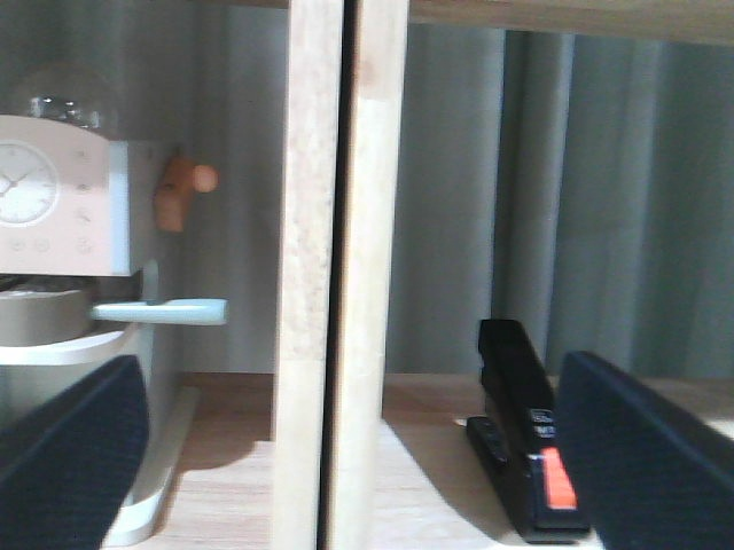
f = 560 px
To be in line with the round dial near (29, 180), the fingertips should slide 0.15m left.
